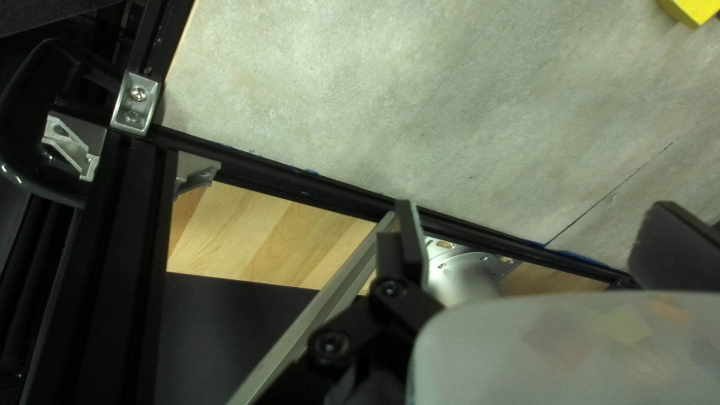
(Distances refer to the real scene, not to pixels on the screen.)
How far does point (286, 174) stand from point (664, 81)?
34.8 centimetres

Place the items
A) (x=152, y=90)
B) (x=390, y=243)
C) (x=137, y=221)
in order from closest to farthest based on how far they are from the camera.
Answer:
(x=390, y=243) < (x=137, y=221) < (x=152, y=90)

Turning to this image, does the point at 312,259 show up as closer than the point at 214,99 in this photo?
No

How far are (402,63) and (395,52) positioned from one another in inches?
0.41

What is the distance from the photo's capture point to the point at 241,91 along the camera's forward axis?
25.8 cm

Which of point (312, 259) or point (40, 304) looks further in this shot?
point (40, 304)

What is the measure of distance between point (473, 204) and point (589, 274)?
0.309 metres

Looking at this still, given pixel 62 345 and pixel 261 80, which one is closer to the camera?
pixel 62 345

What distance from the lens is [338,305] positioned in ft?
0.848

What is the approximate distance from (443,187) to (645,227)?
0.241m

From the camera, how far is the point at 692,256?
0.404ft

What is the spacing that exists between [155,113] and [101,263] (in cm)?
10.9

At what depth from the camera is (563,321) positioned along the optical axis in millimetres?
75

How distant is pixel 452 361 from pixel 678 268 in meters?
0.105

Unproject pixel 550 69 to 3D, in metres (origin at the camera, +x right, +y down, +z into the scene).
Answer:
(0.150, -0.106, 0.316)

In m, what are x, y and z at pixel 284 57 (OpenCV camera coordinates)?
(-0.047, -0.091, 0.250)

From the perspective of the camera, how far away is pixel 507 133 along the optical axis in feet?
1.165

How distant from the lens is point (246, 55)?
242 millimetres

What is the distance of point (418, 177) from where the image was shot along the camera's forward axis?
0.363m

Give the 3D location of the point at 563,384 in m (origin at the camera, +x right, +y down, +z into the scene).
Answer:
(0.033, 0.029, 0.064)

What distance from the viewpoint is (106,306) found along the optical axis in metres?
0.163

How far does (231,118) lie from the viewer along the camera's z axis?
26.9 centimetres

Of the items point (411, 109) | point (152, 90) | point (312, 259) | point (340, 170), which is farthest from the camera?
point (312, 259)
